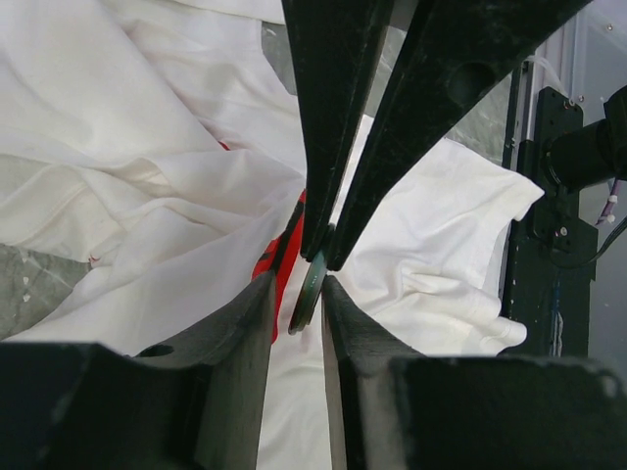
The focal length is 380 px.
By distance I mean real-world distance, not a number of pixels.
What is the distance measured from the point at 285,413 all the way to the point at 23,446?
0.878ft

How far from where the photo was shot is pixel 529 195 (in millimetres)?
375

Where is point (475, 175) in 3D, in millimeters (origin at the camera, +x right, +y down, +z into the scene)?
(155, -59, 363)

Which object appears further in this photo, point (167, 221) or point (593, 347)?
point (593, 347)

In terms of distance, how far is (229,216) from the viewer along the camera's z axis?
227 mm

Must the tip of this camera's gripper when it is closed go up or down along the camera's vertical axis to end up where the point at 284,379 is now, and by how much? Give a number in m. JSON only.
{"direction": "down", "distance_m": 0.085}

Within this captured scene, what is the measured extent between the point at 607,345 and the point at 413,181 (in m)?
0.31

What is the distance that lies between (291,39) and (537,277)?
42.0 cm

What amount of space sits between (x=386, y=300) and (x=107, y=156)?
0.23 metres

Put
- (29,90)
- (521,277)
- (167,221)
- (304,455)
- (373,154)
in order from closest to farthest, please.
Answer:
(373,154), (167,221), (29,90), (304,455), (521,277)

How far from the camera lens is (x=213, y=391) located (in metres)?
0.07

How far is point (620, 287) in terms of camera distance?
0.46 metres

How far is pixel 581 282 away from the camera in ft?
1.40

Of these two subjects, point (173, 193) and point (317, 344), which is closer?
point (173, 193)

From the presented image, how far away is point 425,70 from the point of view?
0.07 m

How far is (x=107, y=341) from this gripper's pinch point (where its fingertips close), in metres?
0.10

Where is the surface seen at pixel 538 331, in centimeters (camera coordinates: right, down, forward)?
(23.3, 9.7, 39.1)

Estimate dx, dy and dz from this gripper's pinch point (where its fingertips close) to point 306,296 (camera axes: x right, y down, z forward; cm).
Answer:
(0.4, 0.1, -2.4)

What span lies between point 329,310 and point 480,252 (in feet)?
1.04

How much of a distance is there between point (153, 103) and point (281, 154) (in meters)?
0.10

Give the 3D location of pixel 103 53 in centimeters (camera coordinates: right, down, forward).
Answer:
(-13.3, -11.8, 24.2)

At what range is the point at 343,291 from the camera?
0.404ft

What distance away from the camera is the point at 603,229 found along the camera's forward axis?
46.6 cm

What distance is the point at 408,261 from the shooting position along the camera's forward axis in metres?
0.33

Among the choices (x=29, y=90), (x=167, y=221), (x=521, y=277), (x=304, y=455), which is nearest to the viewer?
(x=167, y=221)

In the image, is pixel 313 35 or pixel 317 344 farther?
pixel 317 344

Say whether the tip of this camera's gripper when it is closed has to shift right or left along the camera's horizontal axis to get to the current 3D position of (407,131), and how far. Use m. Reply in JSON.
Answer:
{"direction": "right", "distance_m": 0.025}
